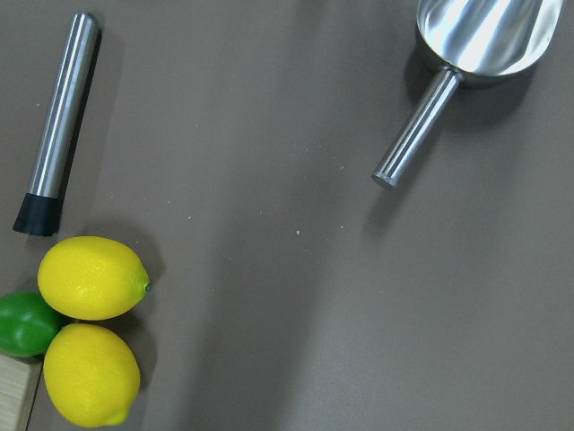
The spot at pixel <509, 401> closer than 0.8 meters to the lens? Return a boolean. True
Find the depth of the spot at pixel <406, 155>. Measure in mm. It's roughly 285 millimeters from the lens.
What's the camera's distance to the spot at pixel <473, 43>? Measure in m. That's 0.304 meters.
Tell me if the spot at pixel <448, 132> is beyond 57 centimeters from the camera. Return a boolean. False
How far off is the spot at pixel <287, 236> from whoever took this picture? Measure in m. 0.351 meters, roughly.
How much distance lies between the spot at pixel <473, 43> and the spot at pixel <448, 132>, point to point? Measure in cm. Somewhere around 6.7 centimeters.
